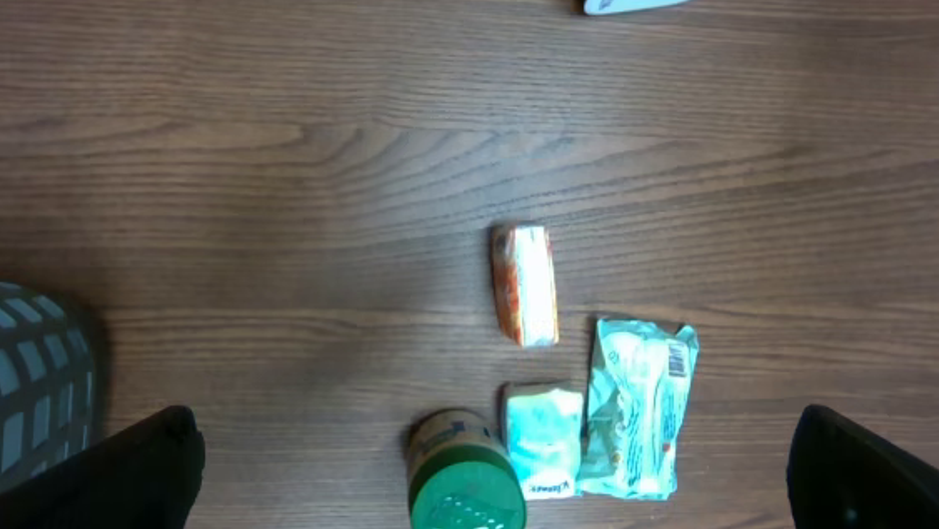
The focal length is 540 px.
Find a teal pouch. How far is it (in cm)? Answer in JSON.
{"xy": [642, 356], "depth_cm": 37.1}
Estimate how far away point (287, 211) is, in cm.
36.0
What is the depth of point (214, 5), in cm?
34.9
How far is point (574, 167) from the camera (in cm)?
38.4
